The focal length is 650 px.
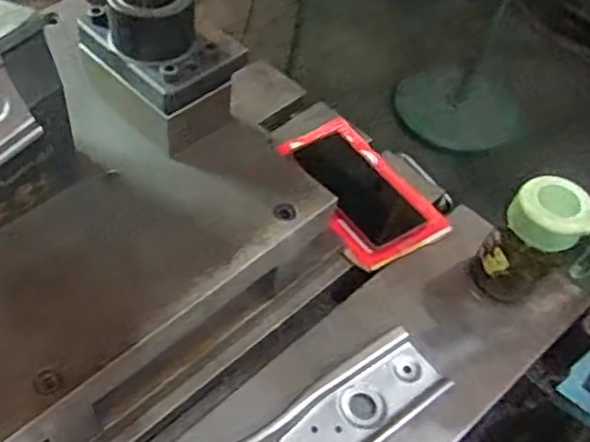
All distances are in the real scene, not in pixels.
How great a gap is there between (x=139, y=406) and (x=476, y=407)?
1.031 ft

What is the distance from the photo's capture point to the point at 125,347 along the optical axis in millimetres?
481

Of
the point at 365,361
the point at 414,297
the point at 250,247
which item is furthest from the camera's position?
the point at 414,297

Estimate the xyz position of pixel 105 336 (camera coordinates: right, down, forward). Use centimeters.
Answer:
(-14.8, 9.0, 48.8)

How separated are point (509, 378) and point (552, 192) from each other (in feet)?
0.616

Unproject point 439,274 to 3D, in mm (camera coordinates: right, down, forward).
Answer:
(150, 60, 728)

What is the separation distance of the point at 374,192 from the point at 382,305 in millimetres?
151

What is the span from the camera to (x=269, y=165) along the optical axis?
2.038 ft

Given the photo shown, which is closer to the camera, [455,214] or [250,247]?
[250,247]

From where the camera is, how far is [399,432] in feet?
1.969

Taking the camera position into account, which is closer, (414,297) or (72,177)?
(72,177)

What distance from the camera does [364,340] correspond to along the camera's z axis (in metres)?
0.645

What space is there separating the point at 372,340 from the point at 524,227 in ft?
0.565

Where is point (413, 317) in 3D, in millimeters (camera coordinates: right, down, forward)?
(118, 100, 684)

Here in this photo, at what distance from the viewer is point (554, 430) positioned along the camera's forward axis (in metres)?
1.512

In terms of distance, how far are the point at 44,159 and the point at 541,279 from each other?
1.693 feet

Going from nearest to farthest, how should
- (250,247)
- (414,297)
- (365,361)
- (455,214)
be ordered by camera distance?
(250,247)
(365,361)
(414,297)
(455,214)

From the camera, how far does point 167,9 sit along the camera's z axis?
0.538 meters

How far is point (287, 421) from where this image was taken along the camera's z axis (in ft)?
1.916

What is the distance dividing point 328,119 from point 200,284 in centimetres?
37.0

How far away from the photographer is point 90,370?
1.514 ft

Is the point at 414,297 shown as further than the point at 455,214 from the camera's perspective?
No

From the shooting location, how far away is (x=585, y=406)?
97.1cm
